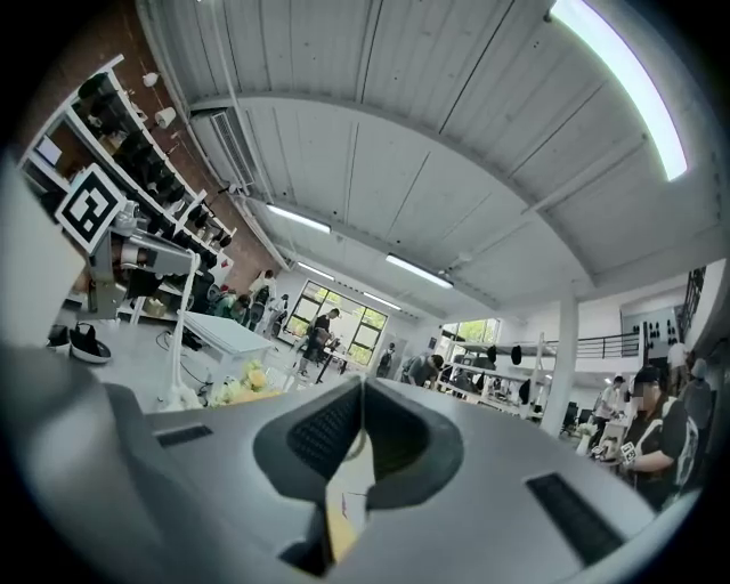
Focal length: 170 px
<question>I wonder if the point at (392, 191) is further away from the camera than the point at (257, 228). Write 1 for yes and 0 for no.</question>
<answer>0</answer>
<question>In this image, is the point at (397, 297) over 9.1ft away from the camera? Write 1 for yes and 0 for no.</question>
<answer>1</answer>
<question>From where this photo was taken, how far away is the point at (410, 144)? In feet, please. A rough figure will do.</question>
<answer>4ft.</answer>
